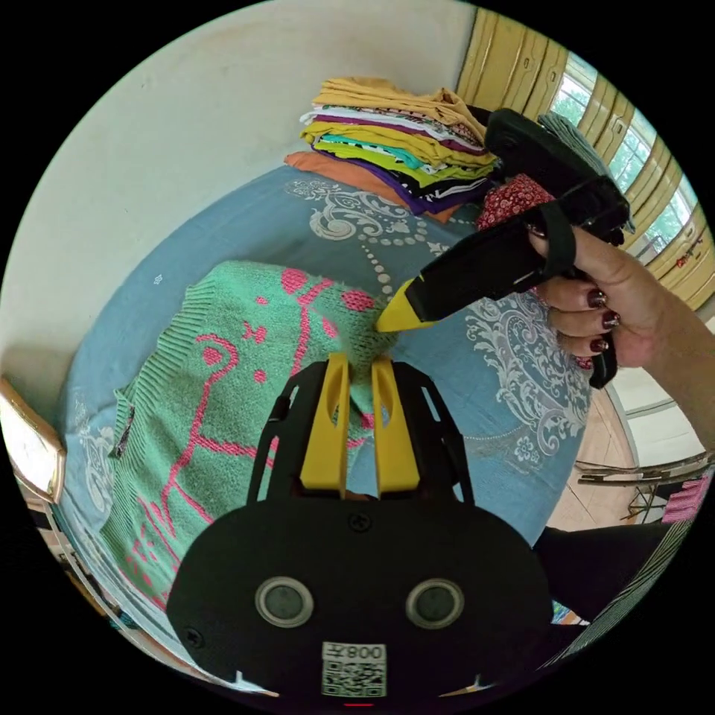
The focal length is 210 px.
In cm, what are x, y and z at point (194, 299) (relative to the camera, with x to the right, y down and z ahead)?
(-28.6, -11.1, 28.5)

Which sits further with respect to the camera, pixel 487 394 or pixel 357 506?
pixel 487 394

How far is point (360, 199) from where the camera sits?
0.45m

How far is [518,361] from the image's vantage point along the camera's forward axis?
0.33 metres

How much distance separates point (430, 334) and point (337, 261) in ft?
0.72

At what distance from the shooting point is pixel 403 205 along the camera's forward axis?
0.46m

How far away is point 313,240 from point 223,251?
0.21 meters

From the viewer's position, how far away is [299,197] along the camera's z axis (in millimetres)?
443

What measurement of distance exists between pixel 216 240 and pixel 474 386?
63.1cm

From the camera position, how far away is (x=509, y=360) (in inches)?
13.10

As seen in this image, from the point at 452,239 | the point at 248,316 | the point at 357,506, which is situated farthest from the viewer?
the point at 452,239

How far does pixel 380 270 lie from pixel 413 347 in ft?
0.54

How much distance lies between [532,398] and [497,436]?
119mm

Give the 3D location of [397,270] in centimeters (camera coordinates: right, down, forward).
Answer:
(7.2, -18.0, 37.6)

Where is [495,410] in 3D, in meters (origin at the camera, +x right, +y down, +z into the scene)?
(0.225, 0.077, 0.298)

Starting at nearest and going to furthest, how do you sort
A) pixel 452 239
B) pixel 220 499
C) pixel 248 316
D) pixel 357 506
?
1. pixel 357 506
2. pixel 220 499
3. pixel 248 316
4. pixel 452 239

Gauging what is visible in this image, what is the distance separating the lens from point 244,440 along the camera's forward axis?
0.748 ft

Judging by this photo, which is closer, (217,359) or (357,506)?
(357,506)

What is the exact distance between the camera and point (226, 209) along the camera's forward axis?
0.42 meters

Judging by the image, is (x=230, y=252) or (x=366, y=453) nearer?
(x=366, y=453)

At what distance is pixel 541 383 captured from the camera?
0.32 metres

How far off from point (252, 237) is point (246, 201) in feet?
0.68

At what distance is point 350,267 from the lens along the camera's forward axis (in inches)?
14.54
